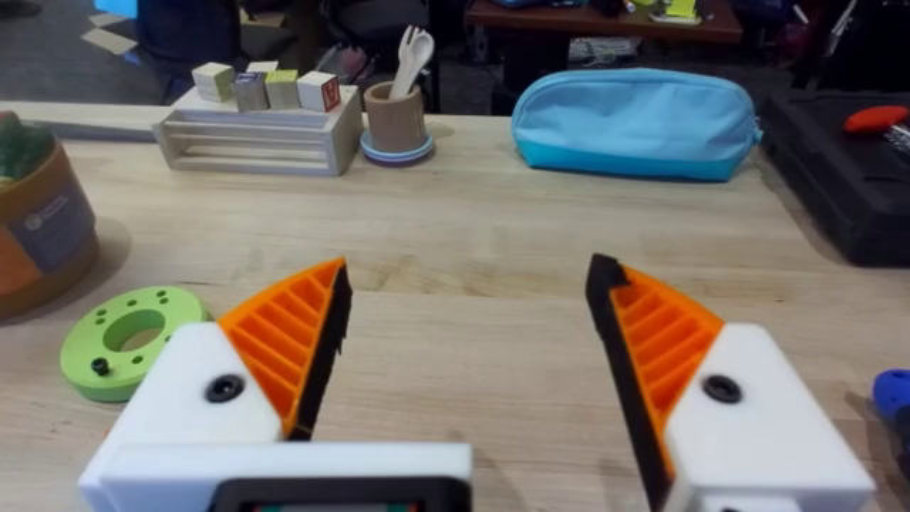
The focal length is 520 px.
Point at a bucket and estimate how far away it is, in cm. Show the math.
Pixel: (37, 214)
Edges: (49, 138), (49, 300)
Apparent size = 300 − 138 = 162 px
Actual size ≈ 12.2 cm
Depth = focal length × actual size ÷ apparent size = 520 × 12.2 ÷ 162 = 39.2 cm
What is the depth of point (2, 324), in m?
0.38
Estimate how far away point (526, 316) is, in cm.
38.4
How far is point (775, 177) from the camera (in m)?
0.53
